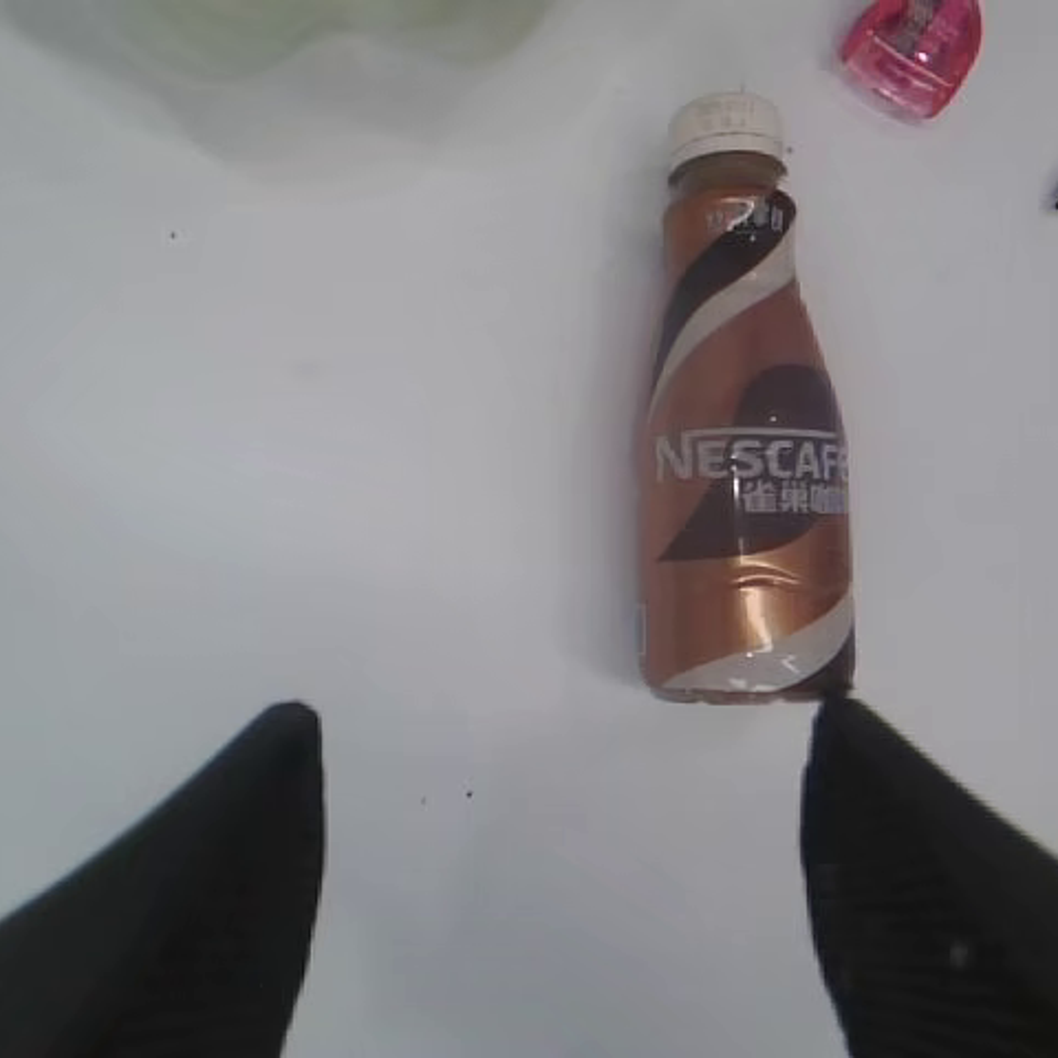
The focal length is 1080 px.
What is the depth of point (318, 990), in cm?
29.8
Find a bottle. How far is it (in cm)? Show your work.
Position in the image: (743, 452)
Edges: (741, 93), (748, 701)
Apparent span = √((748 - 741)² + (701 - 93)²) = 608 px
Physical span ≈ 16.3 cm
Distance = focal length · physical span / apparent span = 1080 · 16.3 / 608 = 29.0 cm
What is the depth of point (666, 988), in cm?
31.3
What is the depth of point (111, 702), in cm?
29.5
